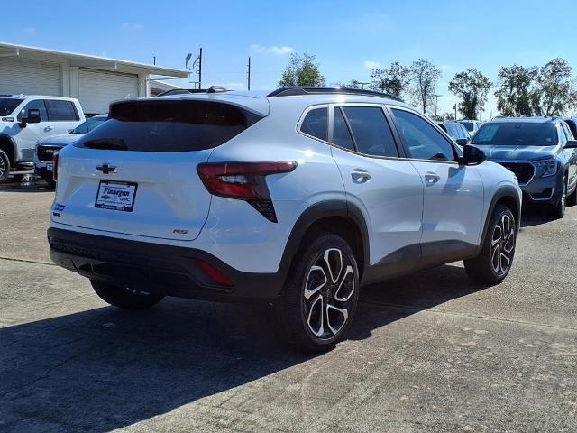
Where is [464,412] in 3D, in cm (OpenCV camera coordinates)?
(97, 108, 364)

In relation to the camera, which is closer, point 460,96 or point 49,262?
point 49,262

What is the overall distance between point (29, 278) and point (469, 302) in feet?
13.8

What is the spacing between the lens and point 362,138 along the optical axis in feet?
16.2

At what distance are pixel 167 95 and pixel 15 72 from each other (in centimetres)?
2430

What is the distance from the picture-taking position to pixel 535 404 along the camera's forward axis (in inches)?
148

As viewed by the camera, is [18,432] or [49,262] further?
[49,262]

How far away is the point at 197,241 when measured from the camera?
153 inches

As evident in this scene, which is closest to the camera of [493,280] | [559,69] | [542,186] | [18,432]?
[18,432]

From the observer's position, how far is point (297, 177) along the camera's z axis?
4.13 meters

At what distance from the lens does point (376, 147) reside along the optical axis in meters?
5.05

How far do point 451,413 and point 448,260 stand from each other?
237 centimetres

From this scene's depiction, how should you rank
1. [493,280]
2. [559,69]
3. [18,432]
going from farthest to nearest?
[559,69], [493,280], [18,432]

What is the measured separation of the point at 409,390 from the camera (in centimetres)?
393

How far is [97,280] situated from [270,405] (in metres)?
1.81

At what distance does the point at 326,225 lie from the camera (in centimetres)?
455

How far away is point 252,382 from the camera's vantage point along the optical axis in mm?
4008

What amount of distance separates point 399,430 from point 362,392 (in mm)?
497

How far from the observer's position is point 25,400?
3.71 meters

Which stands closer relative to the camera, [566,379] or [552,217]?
[566,379]

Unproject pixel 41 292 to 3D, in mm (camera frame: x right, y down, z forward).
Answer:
(-2248, 692, 6004)

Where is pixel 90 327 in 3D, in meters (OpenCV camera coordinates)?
(-1.51, 0.85, 5.05)

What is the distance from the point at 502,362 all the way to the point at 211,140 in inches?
95.1
